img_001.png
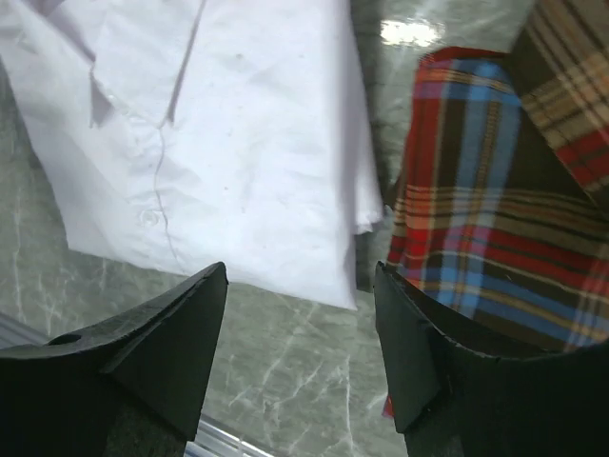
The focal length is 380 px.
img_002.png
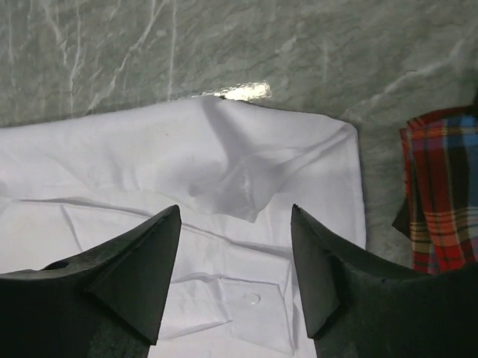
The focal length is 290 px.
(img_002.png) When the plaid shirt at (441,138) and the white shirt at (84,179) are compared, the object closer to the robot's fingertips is the plaid shirt.
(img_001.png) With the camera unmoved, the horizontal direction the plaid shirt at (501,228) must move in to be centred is left.
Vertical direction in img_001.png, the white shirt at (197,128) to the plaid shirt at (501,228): down.
